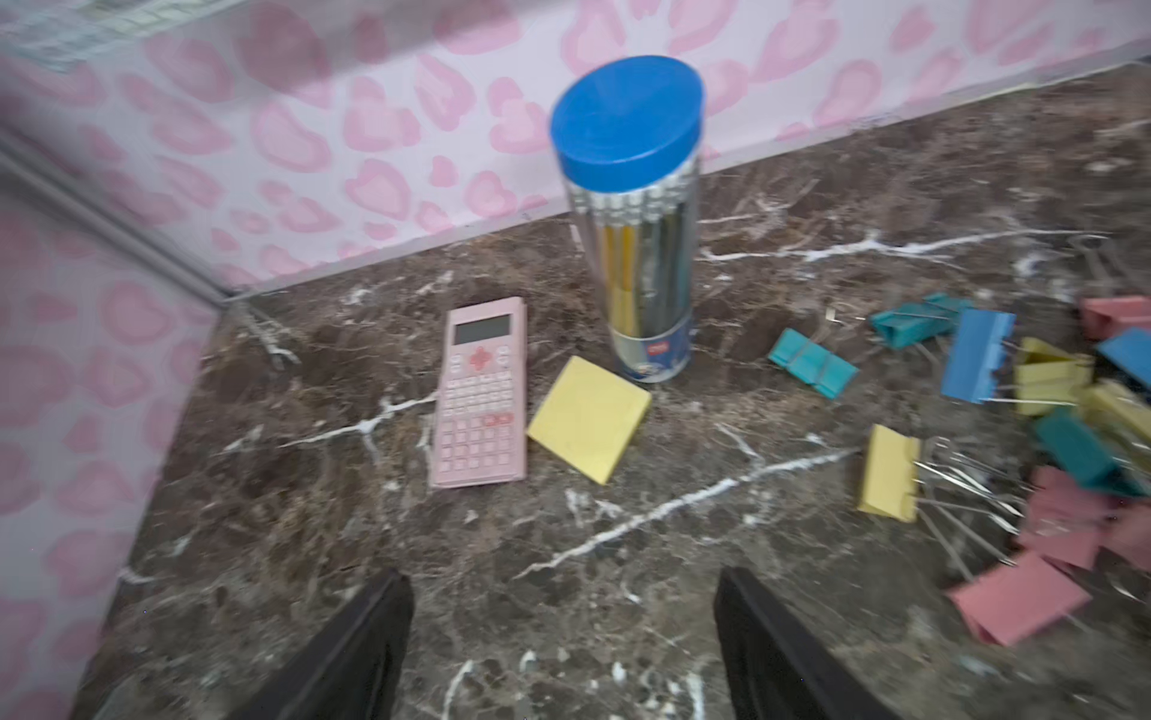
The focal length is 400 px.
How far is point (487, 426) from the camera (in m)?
0.338
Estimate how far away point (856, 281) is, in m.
0.327
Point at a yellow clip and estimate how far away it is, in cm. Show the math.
Pixel: (889, 474)
Edge pixels: (886, 517), (899, 433)
Span in the image = sqrt((899 - 886)^2 + (517 - 433)^2) = 85 px
Physical span ≈ 5.2 cm
Distance = focal length * physical span / span in the image = 400 * 5.2 / 85 = 24.5 cm
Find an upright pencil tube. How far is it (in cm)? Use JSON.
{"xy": [636, 249], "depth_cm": 20.3}
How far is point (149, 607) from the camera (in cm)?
36.6
